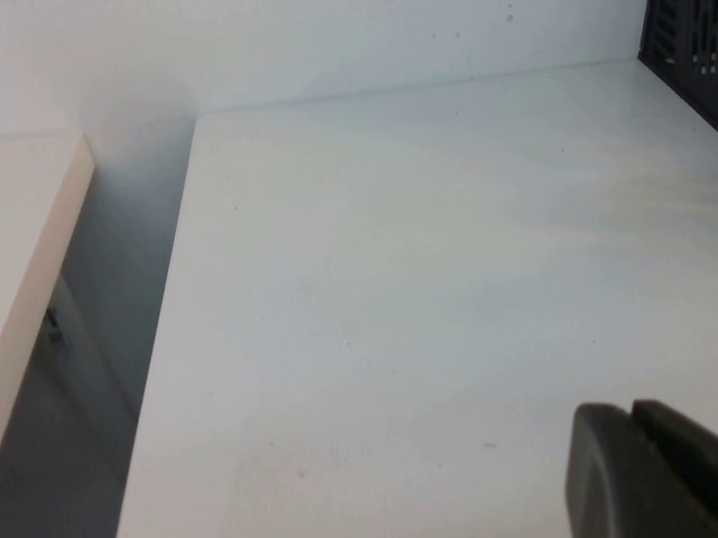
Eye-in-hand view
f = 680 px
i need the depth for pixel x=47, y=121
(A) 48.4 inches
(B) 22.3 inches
B
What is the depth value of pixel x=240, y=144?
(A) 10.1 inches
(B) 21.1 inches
B
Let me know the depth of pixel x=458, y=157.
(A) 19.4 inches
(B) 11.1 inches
A
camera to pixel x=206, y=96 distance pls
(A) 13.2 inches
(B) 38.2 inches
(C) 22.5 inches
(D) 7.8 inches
C
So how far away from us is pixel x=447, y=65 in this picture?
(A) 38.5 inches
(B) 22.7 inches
B
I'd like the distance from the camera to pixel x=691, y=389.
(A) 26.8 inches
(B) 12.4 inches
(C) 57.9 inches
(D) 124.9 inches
B
